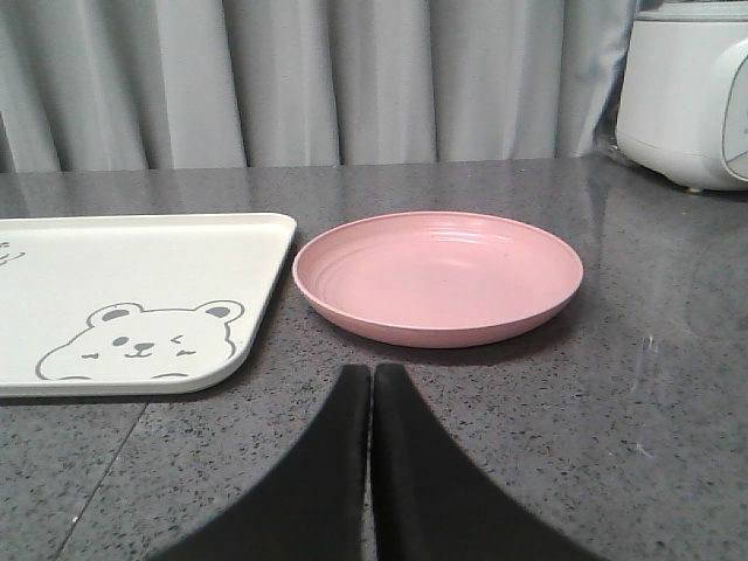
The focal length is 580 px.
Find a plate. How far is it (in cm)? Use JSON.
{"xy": [411, 279], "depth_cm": 42.9}
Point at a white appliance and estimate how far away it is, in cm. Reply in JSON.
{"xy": [681, 125], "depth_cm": 57.9}
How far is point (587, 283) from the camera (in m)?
0.43
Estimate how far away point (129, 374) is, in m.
0.33
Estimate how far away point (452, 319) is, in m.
0.37
